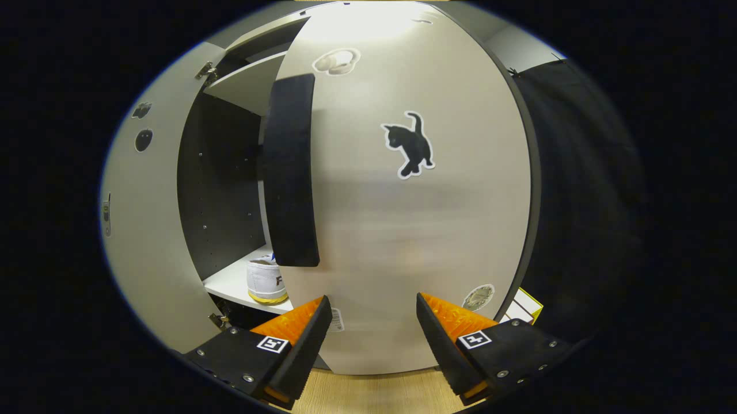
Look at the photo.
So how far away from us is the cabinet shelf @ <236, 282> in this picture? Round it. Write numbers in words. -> Twenty-six centimetres
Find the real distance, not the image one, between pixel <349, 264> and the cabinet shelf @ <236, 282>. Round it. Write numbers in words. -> Twenty-eight centimetres
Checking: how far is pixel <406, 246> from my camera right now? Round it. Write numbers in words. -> Fourteen centimetres
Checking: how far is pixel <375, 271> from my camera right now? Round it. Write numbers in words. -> Fifteen centimetres
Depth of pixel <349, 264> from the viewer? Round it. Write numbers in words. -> Fourteen centimetres
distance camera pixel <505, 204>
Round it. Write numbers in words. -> Fourteen centimetres
